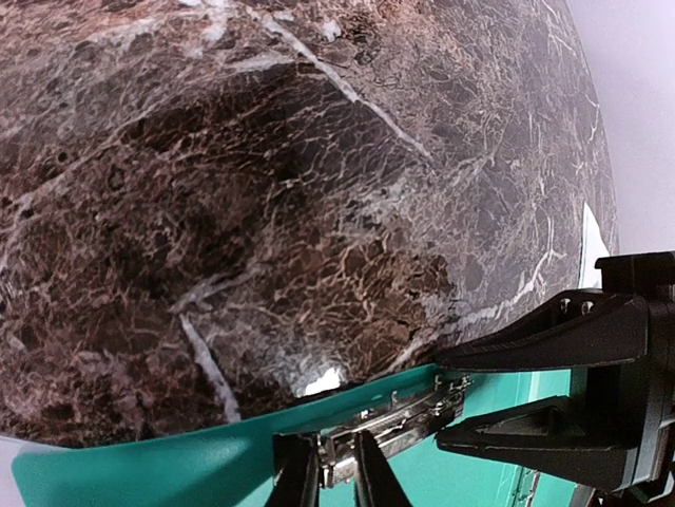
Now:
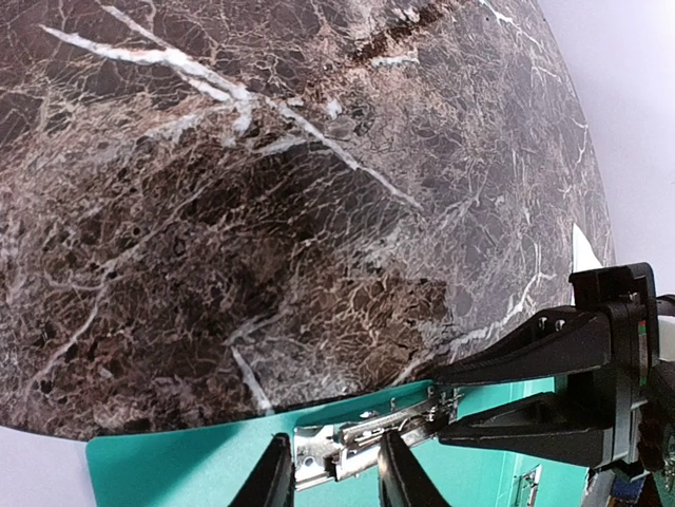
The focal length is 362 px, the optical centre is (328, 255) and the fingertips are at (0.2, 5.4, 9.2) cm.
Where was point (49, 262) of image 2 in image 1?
out of view
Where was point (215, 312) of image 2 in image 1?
[160, 267]
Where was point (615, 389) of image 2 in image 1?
[646, 400]
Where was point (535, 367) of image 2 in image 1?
[555, 355]
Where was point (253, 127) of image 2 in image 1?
[228, 38]
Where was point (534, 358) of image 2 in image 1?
[554, 344]
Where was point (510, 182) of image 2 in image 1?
[526, 146]
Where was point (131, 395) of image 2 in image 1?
[48, 373]
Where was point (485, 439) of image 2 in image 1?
[491, 449]
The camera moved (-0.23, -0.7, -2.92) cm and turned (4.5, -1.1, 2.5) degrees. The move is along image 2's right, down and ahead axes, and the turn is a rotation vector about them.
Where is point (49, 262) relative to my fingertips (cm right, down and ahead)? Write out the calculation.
Match in image 1: out of view, so can't triangulate
Depth ≈ 7.7 cm
Right of the camera ≈ -7.5 cm
Down from the camera ≈ 0.2 cm
From the fingertips = (right, down, depth) − fingertips = (-7.5, 0.2, 7.7) − (0.2, 5.4, 9.2) = (-7.7, -5.2, -1.5) cm
Would closing now pinch that exact spot? no
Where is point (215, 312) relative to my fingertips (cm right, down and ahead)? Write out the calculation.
Match in image 1: (160, 267)
Lens distortion: too large to triangulate
Depth ≈ 10.6 cm
Right of the camera = (x − centre x) × depth ÷ focal length = (215 − 328) × 10.6 ÷ 362 = -3.3 cm
Down from the camera = (y − centre y) × depth ÷ focal length = (312 − 255) × 10.6 ÷ 362 = 1.7 cm
From the fingertips = (right, down, depth) − fingertips = (-3.3, 1.7, 10.6) − (0.2, 5.4, 9.2) = (-3.5, -3.7, 1.4) cm
Would closing now pinch that exact spot? no
